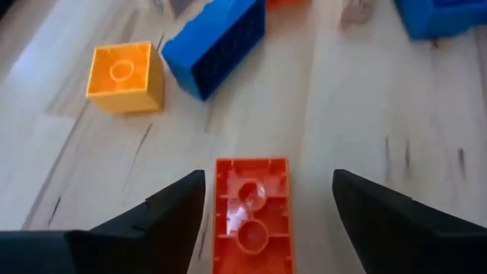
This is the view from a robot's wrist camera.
fingertips to the small red cube-like plastic block @ (253, 233) under 58 millimeters?
yes
